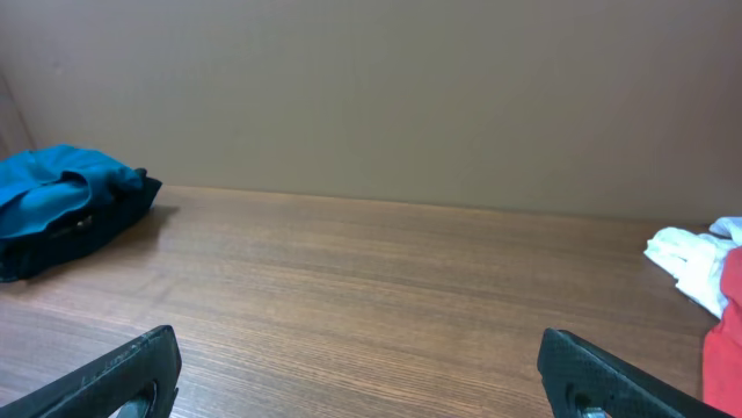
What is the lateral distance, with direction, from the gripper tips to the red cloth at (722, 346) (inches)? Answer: right: 12.0 inches
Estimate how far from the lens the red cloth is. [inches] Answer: 12.6 inches
